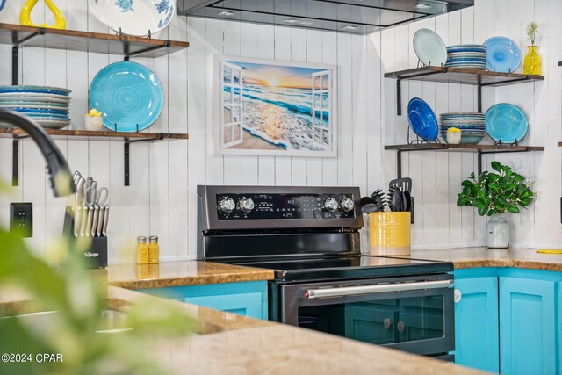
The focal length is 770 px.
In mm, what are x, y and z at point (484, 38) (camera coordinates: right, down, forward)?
(1080, -793, 4094)

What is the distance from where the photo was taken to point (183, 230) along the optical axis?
10.7 ft

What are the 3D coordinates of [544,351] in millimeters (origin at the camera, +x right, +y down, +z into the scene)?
(1106, 688, 3229)

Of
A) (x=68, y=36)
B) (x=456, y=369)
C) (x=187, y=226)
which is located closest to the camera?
(x=456, y=369)

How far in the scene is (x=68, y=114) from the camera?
283 centimetres

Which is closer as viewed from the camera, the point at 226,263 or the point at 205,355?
the point at 205,355

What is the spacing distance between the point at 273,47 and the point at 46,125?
119cm

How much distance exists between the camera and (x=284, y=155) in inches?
138

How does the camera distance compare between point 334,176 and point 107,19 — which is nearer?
point 107,19

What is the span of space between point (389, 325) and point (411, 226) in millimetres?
1036

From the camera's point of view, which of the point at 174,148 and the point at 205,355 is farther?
the point at 174,148

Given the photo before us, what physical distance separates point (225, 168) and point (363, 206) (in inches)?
26.4

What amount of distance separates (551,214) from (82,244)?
3841mm

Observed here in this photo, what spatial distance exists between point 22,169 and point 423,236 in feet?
6.64

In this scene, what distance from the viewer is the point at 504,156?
412 cm

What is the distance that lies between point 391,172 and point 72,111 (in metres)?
1.61

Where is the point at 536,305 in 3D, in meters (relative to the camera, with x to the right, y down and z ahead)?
(1.08, 0.49, 3.24)

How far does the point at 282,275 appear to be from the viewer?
2773 millimetres

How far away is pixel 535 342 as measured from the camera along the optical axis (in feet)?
10.7

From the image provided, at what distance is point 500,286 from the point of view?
3.39 meters

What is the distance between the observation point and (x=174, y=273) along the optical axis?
8.98 feet

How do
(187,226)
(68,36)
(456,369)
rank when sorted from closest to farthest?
(456,369)
(68,36)
(187,226)

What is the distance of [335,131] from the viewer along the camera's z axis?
12.0 feet
